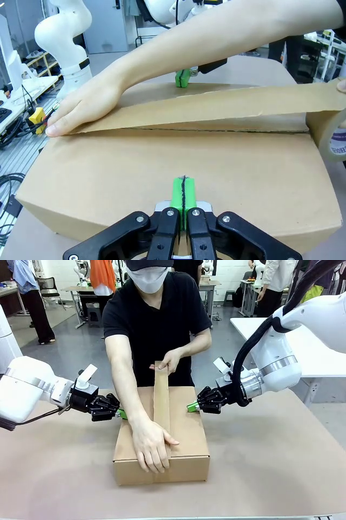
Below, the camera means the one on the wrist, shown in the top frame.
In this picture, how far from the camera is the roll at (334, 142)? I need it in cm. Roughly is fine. 19 cm.
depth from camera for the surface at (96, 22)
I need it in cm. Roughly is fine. 323 cm.
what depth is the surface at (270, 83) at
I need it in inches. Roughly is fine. 21 in.
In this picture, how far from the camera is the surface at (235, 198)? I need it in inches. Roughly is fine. 6 in.
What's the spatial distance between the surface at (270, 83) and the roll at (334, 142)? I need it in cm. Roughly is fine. 38 cm.
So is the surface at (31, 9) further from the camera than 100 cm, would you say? Yes.
